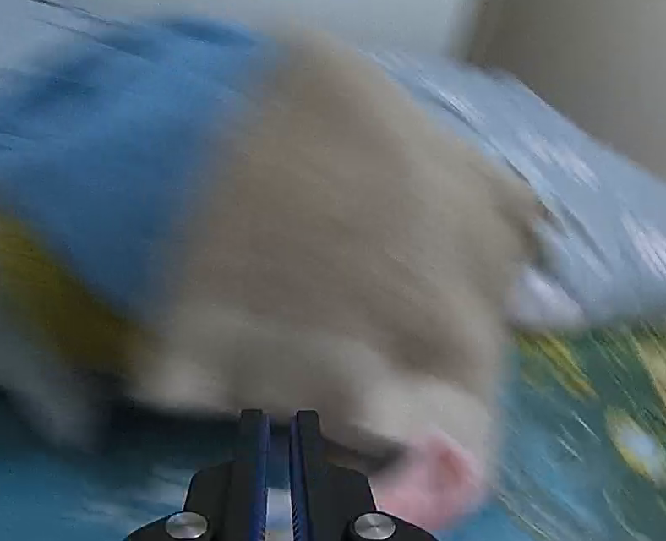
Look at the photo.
Does the camera see the surface at (225, 111) from a shorter distance than the surface at (101, 394)? (Y/N)
Y

How much distance separates the camera from the surface at (592, 168)? In cm, please. Answer in a sentence.
The camera is separated from the surface at (592, 168) by 97.6 cm.

Taking 40 cm as the threshold, is the surface at (222, 243) beyond it from the camera? (Y/N)
N

I need to know if the surface at (231, 138) is closer than 10 cm to the camera. (Y/N)
N

How far does the camera sit from the surface at (290, 148)? In cm, please. Answer in a sentence.
Relative to the camera, the surface at (290, 148) sits at a depth of 28.5 cm.

